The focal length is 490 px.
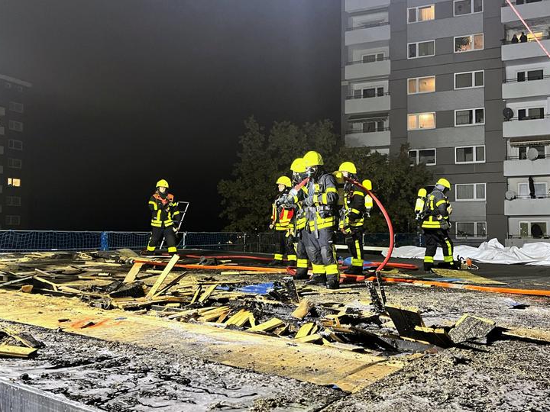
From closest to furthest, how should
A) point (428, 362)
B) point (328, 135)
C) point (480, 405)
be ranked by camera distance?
point (480, 405) < point (428, 362) < point (328, 135)

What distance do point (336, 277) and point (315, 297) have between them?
1122mm

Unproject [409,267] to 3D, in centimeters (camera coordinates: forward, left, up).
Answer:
(1256, -346, -159)

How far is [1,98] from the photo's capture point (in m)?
73.2

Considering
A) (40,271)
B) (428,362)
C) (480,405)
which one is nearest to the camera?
(480,405)

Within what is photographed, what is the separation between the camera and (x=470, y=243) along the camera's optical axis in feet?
105

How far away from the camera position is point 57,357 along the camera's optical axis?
154 inches

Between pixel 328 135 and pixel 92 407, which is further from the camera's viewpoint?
pixel 328 135

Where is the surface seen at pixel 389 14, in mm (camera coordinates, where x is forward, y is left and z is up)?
(37008, -8675, 14510)

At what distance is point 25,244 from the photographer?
20.8m

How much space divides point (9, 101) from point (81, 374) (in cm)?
8178

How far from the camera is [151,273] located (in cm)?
1031

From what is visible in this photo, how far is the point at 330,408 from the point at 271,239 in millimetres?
21996

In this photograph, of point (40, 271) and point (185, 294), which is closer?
point (185, 294)

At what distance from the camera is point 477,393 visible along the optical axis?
2891 millimetres

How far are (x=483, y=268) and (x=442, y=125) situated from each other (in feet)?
75.7

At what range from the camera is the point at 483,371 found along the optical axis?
3331mm

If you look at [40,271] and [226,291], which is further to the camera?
[40,271]

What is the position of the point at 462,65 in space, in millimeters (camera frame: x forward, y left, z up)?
(34306, -13301, 9936)

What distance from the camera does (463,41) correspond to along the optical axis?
34517 millimetres

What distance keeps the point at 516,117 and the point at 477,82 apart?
12.1 feet

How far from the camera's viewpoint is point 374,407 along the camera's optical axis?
268 cm

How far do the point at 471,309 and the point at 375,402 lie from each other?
3.88 metres
